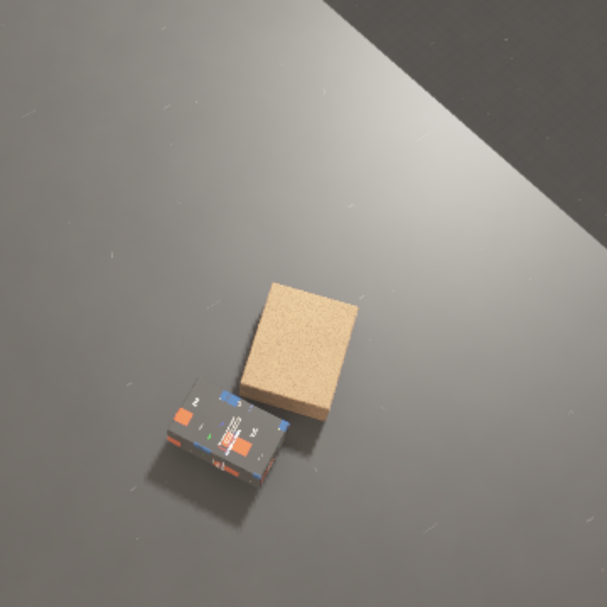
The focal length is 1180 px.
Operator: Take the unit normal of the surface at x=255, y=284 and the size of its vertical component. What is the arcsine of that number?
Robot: 90°
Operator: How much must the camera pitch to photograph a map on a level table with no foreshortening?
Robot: 25°
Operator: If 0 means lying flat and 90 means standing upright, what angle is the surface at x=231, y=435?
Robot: 0°
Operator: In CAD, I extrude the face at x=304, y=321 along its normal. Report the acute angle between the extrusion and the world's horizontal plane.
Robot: 90°
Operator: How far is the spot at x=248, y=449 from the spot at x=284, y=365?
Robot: 3 inches
